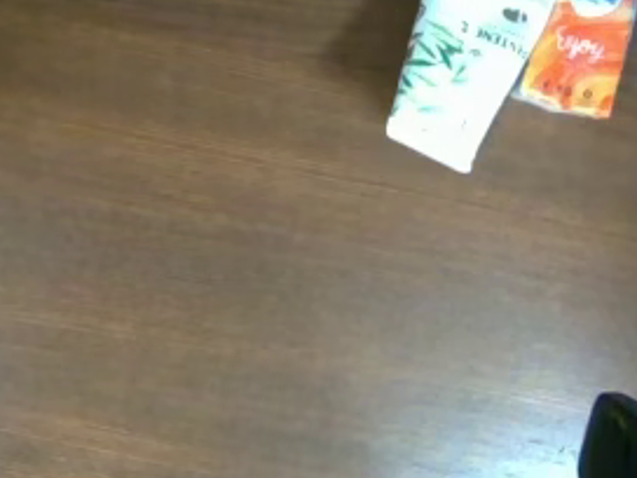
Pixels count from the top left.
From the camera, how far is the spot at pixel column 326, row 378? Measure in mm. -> approximately 442 millimetres
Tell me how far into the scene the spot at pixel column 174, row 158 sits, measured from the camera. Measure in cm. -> approximately 41.0 centimetres
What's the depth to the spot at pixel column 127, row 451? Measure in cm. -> approximately 42.7 centimetres
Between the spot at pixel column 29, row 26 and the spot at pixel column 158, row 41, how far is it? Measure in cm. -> approximately 7.0 centimetres
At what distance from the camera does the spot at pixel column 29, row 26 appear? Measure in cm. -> approximately 38.6 centimetres
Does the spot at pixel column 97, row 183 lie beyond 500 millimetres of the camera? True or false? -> false
